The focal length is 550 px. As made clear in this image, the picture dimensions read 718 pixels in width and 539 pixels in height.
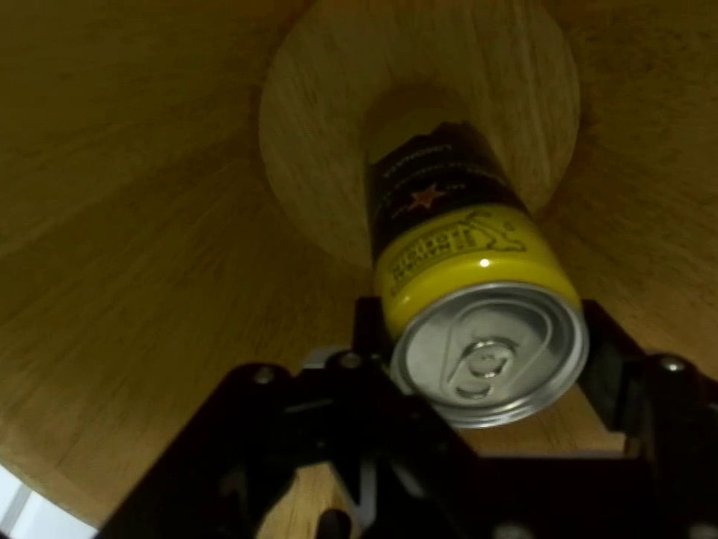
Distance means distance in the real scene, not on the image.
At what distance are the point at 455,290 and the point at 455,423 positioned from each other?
48mm

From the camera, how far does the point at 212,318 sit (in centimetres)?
23.3

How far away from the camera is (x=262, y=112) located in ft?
0.833

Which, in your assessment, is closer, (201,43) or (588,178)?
(201,43)

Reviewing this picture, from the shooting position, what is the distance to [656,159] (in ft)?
0.789

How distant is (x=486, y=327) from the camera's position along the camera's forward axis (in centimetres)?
14.5

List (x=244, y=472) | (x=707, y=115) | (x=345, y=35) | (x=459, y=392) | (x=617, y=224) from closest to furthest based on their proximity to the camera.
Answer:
1. (x=244, y=472)
2. (x=459, y=392)
3. (x=707, y=115)
4. (x=345, y=35)
5. (x=617, y=224)

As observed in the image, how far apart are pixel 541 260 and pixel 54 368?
149 mm

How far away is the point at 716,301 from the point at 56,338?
249 mm

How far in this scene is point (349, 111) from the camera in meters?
0.257

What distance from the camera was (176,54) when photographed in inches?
7.20

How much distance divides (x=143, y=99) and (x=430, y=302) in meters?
0.116

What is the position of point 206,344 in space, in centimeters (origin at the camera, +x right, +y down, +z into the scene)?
(-6.3, 3.1, 22.8)

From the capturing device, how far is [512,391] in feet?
0.516

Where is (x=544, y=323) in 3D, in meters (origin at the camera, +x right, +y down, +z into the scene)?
(0.049, 0.014, 0.145)

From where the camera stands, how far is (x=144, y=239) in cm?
20.3

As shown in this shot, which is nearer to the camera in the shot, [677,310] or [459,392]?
[459,392]

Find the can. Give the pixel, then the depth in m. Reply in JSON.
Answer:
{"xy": [467, 248], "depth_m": 0.145}
